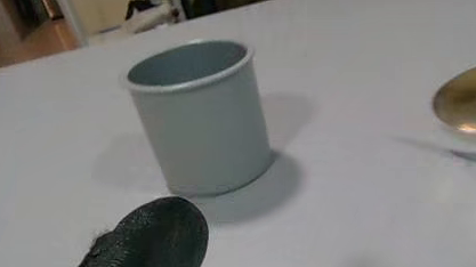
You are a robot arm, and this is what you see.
Jaw opening for the cup located at (194,90)?
2.9 inches

I need the length of the cup located at (194,90).
4.1 inches

How far is the cup located at (194,90) from me, looking through this camera?
10.2 inches

